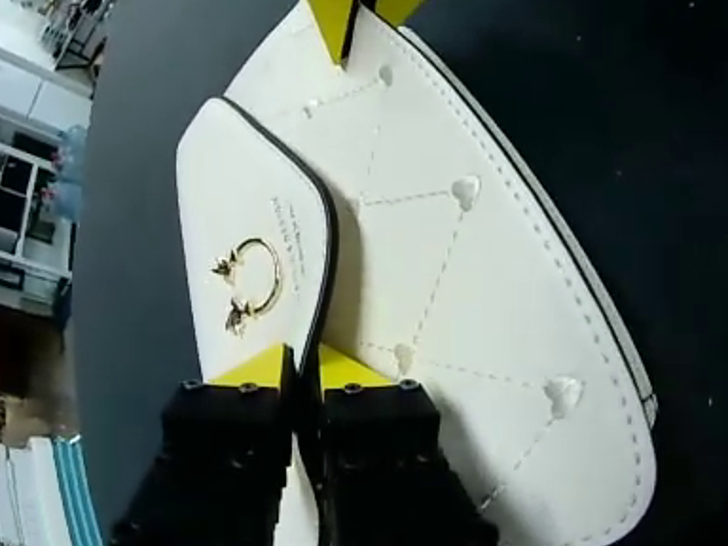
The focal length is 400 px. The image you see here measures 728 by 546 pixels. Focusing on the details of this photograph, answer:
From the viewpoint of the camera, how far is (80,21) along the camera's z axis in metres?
3.226

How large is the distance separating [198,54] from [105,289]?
25.4cm

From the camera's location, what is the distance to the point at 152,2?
21.02 inches

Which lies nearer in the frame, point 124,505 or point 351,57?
point 351,57

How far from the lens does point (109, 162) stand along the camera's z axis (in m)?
0.424

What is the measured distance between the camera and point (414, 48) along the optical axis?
9.8 cm

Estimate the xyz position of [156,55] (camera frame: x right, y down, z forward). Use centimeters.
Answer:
(-26.4, -27.7, 41.3)

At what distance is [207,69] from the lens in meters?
0.298

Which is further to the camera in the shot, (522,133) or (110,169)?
(110,169)

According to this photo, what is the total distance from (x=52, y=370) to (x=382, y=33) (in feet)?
13.732

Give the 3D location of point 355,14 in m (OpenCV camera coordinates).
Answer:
(0.000, -0.083, 0.111)

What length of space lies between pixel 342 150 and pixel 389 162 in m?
0.021

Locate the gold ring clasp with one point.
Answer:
(247,283)

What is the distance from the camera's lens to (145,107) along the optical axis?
1.254ft

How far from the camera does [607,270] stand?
11.1 centimetres

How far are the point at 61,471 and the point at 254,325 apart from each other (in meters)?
1.613

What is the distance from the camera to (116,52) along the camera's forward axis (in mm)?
611

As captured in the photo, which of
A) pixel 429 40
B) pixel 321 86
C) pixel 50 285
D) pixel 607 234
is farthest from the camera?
pixel 50 285
